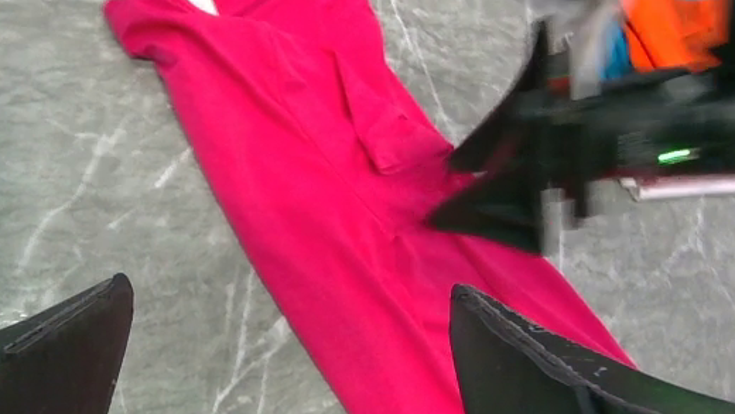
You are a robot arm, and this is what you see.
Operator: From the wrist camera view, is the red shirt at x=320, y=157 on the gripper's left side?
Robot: No.
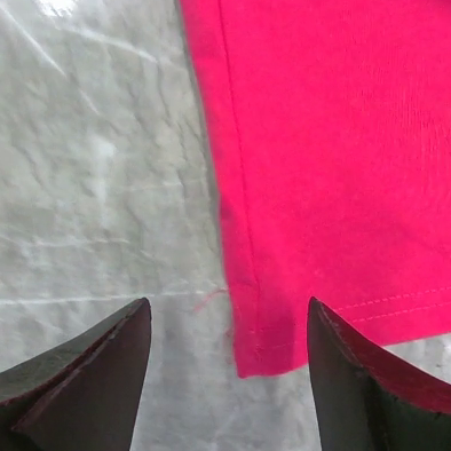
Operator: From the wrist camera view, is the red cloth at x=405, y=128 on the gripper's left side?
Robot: No.
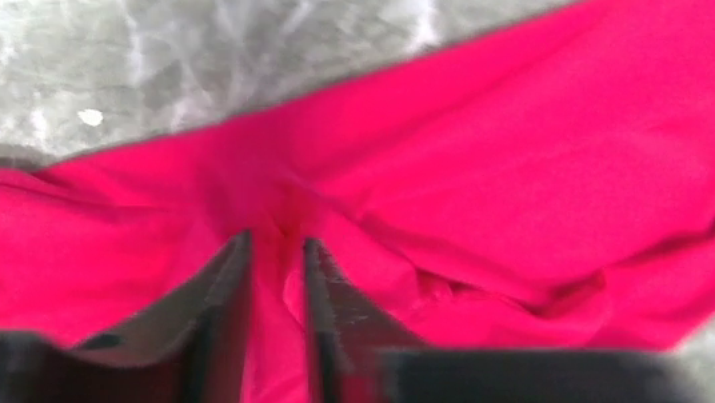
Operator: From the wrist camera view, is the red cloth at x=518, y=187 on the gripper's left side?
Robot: No.
